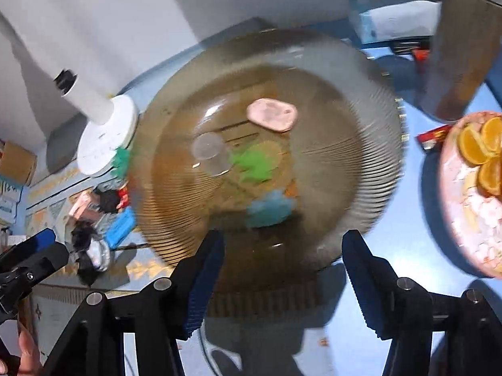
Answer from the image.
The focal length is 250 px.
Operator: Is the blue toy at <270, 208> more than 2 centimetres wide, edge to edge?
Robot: yes
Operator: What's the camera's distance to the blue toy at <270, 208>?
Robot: Estimated at 25.0 centimetres.
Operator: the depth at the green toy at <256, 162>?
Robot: The green toy at <256, 162> sits about 27.4 centimetres away.
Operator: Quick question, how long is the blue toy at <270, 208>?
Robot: 5.4 centimetres.
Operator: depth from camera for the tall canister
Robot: Roughly 14.4 centimetres.
